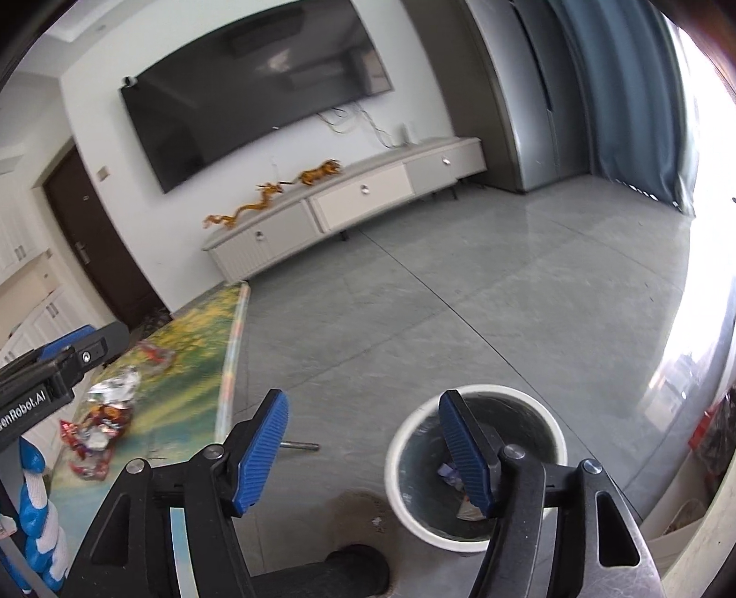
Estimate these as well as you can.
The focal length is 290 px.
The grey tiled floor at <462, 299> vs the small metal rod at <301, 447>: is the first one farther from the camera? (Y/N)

Y

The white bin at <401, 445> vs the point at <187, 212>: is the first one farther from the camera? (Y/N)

N

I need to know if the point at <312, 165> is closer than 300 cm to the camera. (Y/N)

Y

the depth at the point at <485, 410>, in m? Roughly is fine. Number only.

0.41

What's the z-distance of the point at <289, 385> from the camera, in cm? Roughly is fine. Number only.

93

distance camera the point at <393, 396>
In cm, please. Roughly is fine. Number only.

76

